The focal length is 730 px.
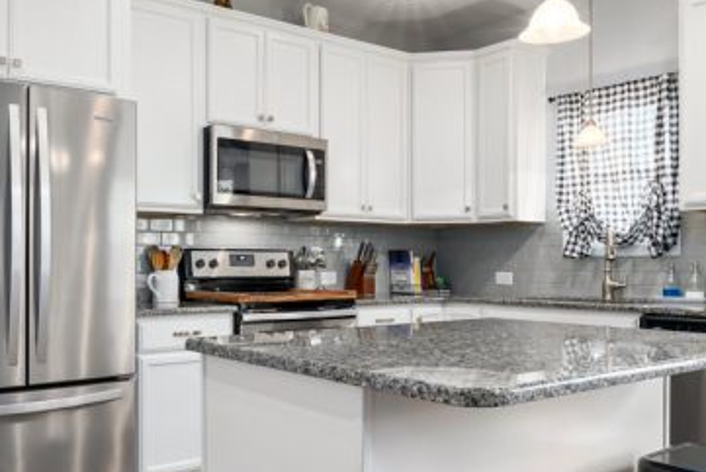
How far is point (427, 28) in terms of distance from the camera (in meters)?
5.25

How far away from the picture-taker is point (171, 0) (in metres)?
3.66

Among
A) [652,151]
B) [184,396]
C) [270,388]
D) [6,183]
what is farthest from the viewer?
[652,151]

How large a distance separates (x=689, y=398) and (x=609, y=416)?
1588 millimetres

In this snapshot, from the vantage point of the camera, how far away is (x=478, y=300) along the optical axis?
172 inches

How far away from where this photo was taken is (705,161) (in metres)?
3.63

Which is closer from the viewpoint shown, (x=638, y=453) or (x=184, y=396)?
(x=638, y=453)

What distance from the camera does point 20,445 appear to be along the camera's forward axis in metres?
2.55

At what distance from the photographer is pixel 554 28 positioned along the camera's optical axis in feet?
7.22

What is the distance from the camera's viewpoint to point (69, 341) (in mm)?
2689

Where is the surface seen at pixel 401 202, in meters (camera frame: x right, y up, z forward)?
(0.30, 0.20, 4.73)

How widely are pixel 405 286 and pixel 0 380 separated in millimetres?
2903

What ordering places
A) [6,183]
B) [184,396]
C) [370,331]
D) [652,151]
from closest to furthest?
[370,331] → [6,183] → [184,396] → [652,151]

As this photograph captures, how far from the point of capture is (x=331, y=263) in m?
4.70

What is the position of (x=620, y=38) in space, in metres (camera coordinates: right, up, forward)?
(1.50, 1.11, 4.36)

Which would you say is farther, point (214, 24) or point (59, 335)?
point (214, 24)

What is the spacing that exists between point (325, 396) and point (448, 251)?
3.93m

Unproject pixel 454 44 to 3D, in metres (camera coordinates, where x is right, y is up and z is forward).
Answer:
(0.70, 1.35, 5.34)

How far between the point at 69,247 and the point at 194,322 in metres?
0.81

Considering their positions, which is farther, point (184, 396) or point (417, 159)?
point (417, 159)

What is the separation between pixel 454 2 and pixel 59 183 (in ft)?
9.81

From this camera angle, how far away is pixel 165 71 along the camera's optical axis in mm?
3652

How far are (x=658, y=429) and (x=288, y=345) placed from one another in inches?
45.2
